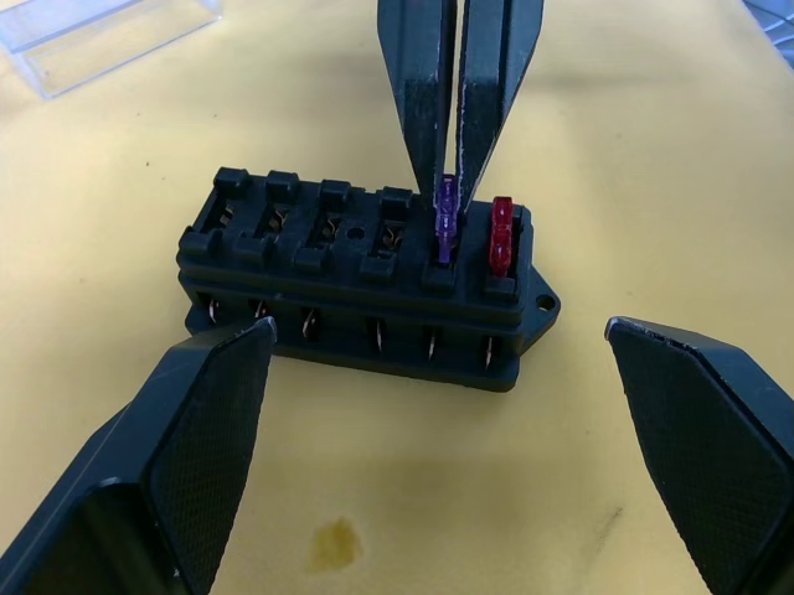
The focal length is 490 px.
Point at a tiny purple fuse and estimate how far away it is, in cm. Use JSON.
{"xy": [448, 203], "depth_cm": 11.6}
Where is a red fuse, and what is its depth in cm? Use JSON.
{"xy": [500, 257], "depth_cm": 11.5}
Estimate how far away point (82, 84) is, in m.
0.212
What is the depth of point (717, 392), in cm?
6.7
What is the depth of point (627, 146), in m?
0.184
